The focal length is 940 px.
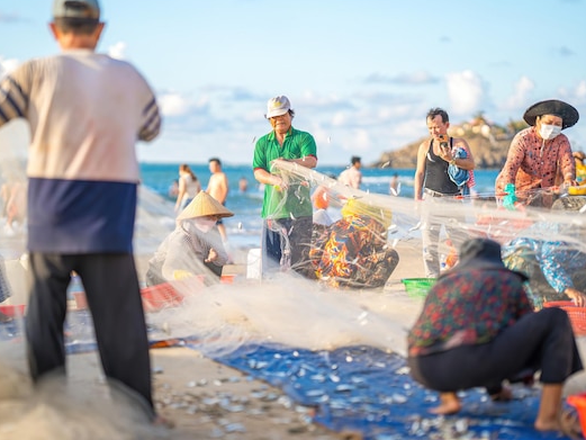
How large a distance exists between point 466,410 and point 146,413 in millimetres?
1559

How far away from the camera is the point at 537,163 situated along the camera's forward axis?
27.0ft

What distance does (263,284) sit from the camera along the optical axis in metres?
7.08

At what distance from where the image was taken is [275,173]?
8.64m

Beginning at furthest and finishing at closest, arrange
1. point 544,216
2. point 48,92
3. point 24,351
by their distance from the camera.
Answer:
point 544,216, point 24,351, point 48,92

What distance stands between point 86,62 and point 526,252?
4.14 meters

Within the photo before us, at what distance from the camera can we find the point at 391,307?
6.77 m

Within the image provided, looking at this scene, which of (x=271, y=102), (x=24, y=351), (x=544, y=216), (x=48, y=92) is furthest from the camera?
(x=271, y=102)

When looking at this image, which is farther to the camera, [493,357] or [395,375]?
[395,375]

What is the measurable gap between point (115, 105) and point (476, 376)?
6.74 ft

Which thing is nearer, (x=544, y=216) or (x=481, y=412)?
(x=481, y=412)

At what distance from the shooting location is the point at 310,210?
339 inches

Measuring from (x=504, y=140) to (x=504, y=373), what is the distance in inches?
2886

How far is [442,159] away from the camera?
906 centimetres

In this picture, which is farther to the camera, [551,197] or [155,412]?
[551,197]

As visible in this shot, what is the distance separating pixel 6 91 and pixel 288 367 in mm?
2442

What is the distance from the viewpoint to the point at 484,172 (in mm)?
77341

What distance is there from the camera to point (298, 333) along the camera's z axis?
246 inches

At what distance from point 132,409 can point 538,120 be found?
5.21m

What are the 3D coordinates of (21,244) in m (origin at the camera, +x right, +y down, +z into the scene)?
(-1.56, 0.14, 5.40)

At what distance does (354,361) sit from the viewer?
19.2 ft

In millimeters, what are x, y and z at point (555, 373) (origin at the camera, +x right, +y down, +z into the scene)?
(1173, 685, 4251)

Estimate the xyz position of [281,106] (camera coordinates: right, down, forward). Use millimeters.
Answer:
(-102, -1031, 8575)
